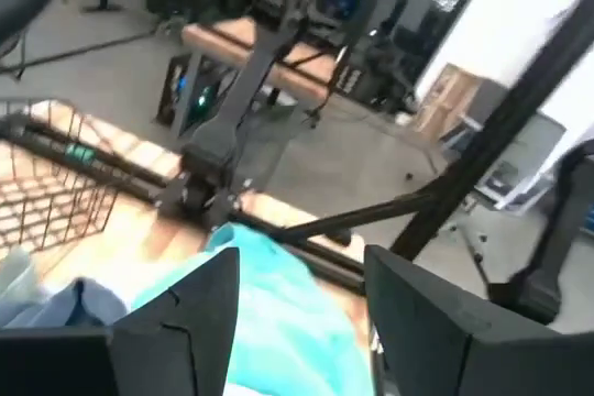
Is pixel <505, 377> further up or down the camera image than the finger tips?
Down.
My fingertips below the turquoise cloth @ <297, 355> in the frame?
No.
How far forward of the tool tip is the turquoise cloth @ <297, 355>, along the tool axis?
Approximately 0.188 m.
